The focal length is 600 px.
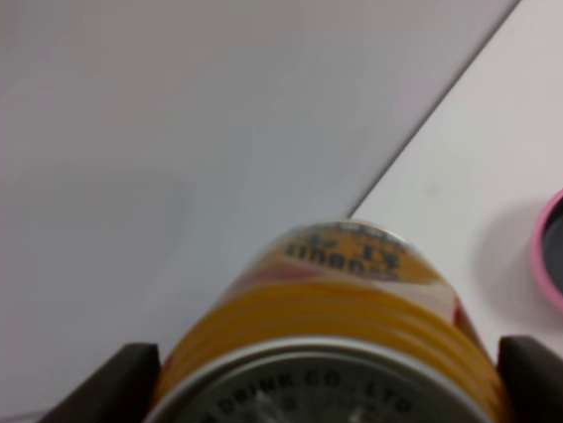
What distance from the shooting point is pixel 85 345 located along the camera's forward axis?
0.338 meters

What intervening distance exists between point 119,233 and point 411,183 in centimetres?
18.6

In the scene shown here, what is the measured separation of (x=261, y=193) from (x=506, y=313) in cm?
16.3

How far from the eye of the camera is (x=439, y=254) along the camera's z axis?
0.379 m

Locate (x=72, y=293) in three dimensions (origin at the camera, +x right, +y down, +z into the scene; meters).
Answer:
(-0.111, 0.044, 0.325)

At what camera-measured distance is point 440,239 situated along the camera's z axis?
38.0 centimetres

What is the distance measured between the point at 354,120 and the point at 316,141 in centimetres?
2.9

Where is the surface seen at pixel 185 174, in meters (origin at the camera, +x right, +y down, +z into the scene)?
(-0.053, -0.020, 0.333)

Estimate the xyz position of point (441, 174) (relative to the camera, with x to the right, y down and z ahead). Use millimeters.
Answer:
(103, -24, 387)

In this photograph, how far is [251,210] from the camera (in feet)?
1.182

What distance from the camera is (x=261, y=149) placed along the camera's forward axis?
1.154 ft

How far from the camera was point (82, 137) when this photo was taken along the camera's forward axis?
30.7 cm

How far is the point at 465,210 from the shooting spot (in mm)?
379

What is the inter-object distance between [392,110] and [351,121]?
0.031 meters

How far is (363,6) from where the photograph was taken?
356 millimetres

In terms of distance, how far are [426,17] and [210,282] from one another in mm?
209

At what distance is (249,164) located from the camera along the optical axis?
13.81 inches

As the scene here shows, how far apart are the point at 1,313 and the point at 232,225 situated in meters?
0.130
